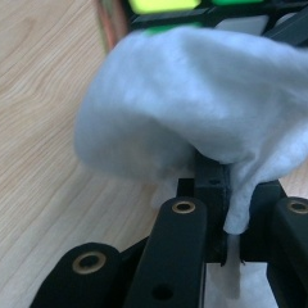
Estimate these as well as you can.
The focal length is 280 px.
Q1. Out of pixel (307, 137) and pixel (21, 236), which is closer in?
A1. pixel (307, 137)

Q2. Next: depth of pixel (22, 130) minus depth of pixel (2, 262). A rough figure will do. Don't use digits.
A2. three centimetres

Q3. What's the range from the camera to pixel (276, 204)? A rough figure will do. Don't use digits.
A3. seven centimetres

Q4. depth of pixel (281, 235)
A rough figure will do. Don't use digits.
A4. six centimetres

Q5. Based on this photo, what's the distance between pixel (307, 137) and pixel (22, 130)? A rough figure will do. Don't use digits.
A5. fifteen centimetres

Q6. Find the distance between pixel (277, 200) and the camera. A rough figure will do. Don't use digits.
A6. eight centimetres

